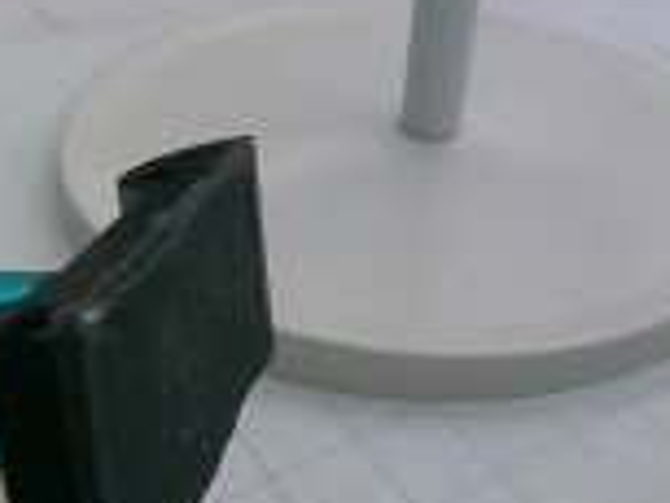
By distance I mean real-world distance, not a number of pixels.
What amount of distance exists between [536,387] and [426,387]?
2.5cm

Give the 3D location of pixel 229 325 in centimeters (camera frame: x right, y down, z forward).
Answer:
(-1.0, 0.7, 9.6)

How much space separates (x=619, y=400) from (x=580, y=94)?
0.14 meters

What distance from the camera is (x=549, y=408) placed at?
0.705 feet

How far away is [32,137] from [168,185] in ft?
0.74

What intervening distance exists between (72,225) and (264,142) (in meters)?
0.06

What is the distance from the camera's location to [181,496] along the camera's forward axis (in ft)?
0.28

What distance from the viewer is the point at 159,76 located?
0.31 metres

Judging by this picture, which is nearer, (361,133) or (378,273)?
(378,273)

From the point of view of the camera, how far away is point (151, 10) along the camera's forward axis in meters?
0.38

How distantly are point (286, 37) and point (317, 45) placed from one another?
0.01 metres

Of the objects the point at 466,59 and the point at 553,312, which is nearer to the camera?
the point at 553,312

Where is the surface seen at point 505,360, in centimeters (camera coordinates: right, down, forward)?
(3.8, 2.5, 21.4)

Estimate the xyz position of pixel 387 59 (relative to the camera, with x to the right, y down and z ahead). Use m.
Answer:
(0.019, -0.068, 0.336)

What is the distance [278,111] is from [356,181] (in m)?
0.04

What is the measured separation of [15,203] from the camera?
27.4cm

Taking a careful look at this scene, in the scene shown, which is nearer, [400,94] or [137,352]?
[137,352]

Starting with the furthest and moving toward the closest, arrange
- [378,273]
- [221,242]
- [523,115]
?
[523,115]
[378,273]
[221,242]

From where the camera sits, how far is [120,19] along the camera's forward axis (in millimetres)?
377

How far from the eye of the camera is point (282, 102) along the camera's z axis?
30.4 cm

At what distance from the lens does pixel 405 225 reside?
0.25 metres

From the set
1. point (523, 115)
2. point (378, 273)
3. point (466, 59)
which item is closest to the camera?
point (378, 273)

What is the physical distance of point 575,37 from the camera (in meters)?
0.36
